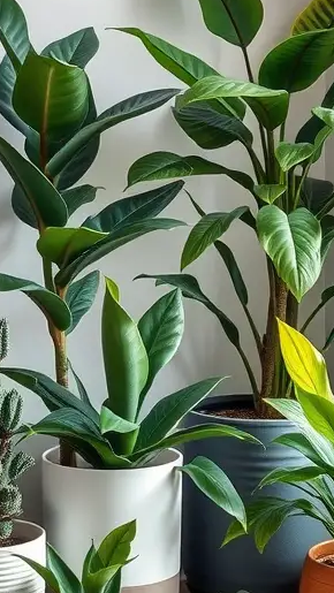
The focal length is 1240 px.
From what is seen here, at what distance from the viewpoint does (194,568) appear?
2.97 m

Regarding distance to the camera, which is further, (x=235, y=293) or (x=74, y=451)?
(x=235, y=293)

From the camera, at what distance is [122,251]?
3095 mm

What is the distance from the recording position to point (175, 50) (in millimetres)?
2853

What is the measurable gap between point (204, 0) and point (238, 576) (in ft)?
4.45

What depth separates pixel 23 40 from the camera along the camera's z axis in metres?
2.76

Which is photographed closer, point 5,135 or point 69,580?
point 69,580

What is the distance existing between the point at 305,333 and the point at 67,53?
1.03 m

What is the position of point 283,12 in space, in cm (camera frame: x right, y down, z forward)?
(31, -75, 327)

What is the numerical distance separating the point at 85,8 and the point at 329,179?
0.81 metres

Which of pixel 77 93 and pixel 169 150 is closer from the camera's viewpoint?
pixel 77 93

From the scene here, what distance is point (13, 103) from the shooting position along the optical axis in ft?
8.62

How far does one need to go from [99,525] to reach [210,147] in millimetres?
928

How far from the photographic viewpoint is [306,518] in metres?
2.85

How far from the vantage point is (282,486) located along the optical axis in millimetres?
2805

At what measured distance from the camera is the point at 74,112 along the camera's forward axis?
8.69ft

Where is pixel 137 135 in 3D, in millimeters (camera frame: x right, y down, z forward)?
(-73, -402, 3096)

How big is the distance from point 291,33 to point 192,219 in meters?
0.53

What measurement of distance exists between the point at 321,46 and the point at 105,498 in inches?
43.0

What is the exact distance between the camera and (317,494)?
2.61 meters

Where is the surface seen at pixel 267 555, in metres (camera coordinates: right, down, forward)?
(0.23, 0.59, 2.84)
